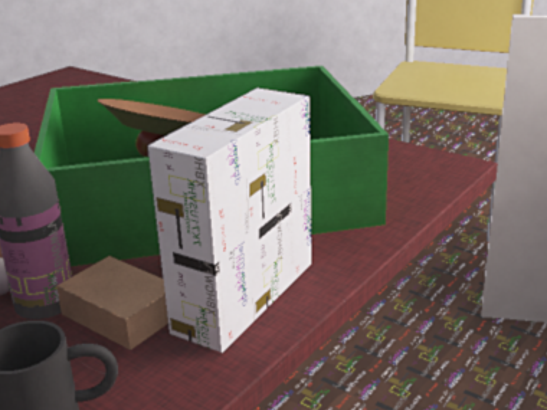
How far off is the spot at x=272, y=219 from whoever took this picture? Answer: Roughly 70.9 cm.
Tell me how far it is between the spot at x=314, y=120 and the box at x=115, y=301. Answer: Roughly 52.7 cm.
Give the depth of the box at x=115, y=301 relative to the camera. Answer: Roughly 69.7 cm.
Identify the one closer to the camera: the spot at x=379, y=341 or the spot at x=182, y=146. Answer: The spot at x=182, y=146.
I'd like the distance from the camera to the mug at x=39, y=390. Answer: Roughly 56.0 cm.
